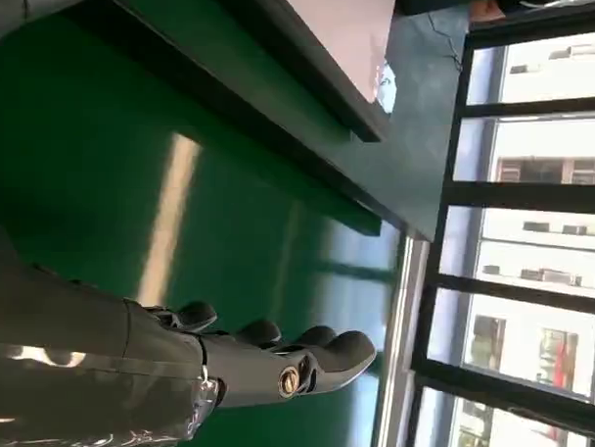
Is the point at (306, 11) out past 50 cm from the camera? no
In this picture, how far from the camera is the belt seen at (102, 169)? 29.4 cm
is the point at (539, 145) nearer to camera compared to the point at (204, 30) no
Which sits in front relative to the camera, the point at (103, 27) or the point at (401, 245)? the point at (103, 27)
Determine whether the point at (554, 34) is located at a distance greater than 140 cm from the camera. yes
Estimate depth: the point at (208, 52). 29.8 cm
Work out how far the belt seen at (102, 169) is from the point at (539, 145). 285.7 cm
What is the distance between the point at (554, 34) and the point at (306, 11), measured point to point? 301.7 cm
